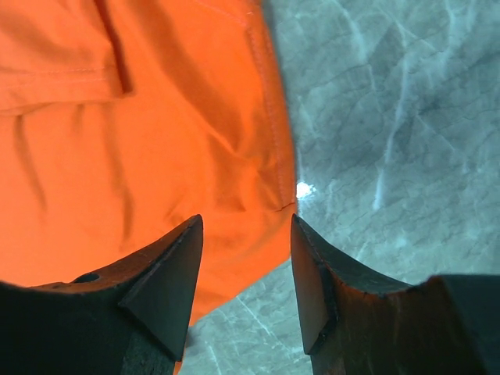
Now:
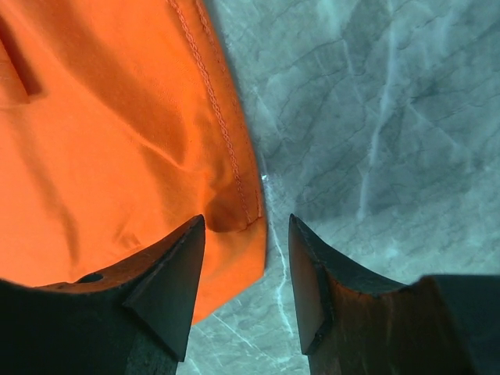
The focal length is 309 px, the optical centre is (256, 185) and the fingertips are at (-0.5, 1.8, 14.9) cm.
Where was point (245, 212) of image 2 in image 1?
[281, 195]
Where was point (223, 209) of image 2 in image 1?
[264, 191]
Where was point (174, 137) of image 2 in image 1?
[233, 129]
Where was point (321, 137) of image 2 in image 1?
[347, 138]
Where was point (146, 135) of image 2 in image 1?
[213, 125]
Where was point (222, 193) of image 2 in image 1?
[265, 177]
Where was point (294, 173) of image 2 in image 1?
[324, 167]
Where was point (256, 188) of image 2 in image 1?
[292, 177]
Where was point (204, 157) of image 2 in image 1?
[255, 147]
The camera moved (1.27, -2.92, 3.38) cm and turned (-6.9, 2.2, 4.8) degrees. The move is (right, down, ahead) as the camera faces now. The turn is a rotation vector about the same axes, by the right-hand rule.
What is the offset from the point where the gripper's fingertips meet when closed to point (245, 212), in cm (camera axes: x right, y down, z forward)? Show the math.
Match in image 1: (281, 195)
Lens distortion: small
Corrected for the turn = (281, 195) rotated by (6.9, -2.2, -4.8) degrees = (268, 156)
Shift in y = 156 − 212 = -56 px
Pixels from centre = 156 − 185 = -29 px
Depth = (focal length × move down − pixels from centre × move ahead) ÷ shift = (309 × (-2.92) − (-29) × 3.38) ÷ (-56) = (-902.28 − (-98.02)) ÷ (-56) = -804.26 ÷ (-56) = 14.4 cm
Right of the camera = (x − centre x) × depth ÷ focal length = (245 − 256) × 14.4 ÷ 309 = -0.5 cm
Down from the camera = (y − centre y) × depth ÷ focal length = (212 − 185) × 14.4 ÷ 309 = 1.3 cm
Offset = (right, down, depth) − fingertips = (-0.5, 1.3, 14.4) − (-0.5, 1.8, 14.9) = (0.0, -0.5, -0.5) cm
Between the fingers? yes
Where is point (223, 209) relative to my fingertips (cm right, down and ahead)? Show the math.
Match in image 1: (264, 191)
Lens distortion: small
Corrected for the turn = (264, 191) rotated by (6.9, -2.2, -4.8) degrees = (251, 154)
Shift in y = 154 − 209 = -55 px
Pixels from centre = 154 − 185 = -31 px
Depth = (focal length × move down − pixels from centre × move ahead) ÷ shift = (309 × (-2.92) − (-31) × 3.38) ÷ (-55) = (-902.28 − (-104.78)) ÷ (-55) = -797.5 ÷ (-55) = 14.5 cm
Right of the camera = (x − centre x) × depth ÷ focal length = (223 − 256) × 14.5 ÷ 309 = -1.5 cm
Down from the camera = (y − centre y) × depth ÷ focal length = (209 − 185) × 14.5 ÷ 309 = 1.1 cm
Offset = (right, down, depth) − fingertips = (-1.5, 1.1, 14.5) − (-0.5, 1.8, 14.9) = (-1.0, -0.7, -0.4) cm
Between the fingers? yes
